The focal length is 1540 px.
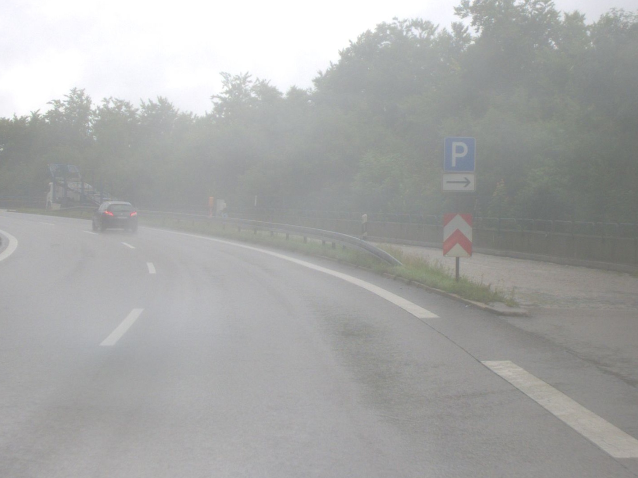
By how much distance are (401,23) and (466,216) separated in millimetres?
3492

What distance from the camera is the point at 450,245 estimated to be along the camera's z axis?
26752 mm

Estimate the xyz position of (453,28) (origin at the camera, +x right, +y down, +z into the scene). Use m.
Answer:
(2.32, -3.60, 26.53)

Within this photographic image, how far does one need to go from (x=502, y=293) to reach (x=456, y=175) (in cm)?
391

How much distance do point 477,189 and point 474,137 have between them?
916 mm

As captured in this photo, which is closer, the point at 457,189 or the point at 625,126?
the point at 457,189

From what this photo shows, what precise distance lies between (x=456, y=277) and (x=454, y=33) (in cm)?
419

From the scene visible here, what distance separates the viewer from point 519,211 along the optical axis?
2660 cm

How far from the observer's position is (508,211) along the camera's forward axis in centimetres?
2663

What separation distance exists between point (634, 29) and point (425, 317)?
105ft

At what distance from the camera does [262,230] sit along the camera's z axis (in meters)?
26.8

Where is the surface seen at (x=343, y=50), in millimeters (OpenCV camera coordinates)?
(422, -3237, 26705)

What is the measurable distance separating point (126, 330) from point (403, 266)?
1512cm

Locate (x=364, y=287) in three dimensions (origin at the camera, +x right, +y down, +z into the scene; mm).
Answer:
(788, 836, 26799)

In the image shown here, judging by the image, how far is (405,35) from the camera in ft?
87.2

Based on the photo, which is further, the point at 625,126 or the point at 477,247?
the point at 625,126

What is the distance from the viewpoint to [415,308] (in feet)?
87.6

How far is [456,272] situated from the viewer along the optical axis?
2670 cm

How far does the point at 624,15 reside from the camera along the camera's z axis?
185 ft

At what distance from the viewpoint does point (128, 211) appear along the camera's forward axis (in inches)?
2879
